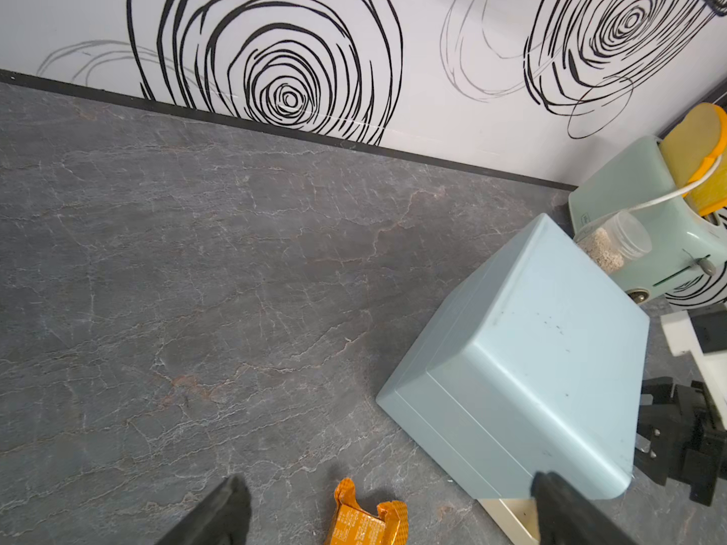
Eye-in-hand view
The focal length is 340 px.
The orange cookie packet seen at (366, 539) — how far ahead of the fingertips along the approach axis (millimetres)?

94 mm

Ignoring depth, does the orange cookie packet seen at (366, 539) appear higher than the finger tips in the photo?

no

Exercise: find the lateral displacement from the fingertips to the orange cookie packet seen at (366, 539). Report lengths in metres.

0.020 m to the left

